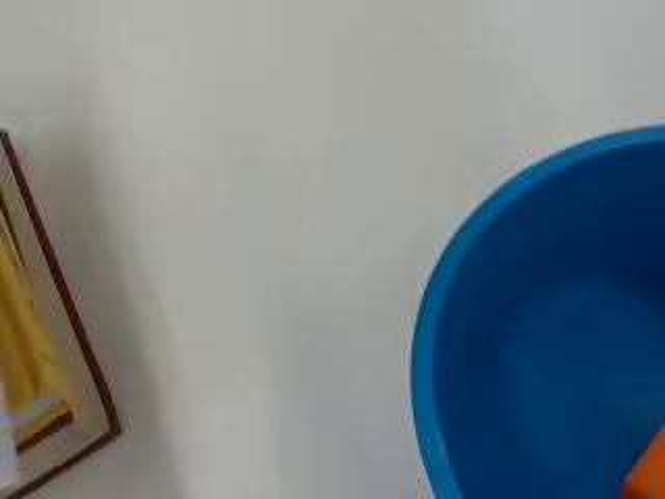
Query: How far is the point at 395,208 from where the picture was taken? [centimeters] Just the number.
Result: 33.0
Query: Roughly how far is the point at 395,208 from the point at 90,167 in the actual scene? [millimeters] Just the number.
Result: 191
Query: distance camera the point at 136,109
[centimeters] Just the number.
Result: 40.3
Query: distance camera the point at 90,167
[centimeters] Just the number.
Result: 38.6
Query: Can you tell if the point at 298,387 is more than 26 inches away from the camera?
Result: no
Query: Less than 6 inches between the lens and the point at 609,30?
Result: no
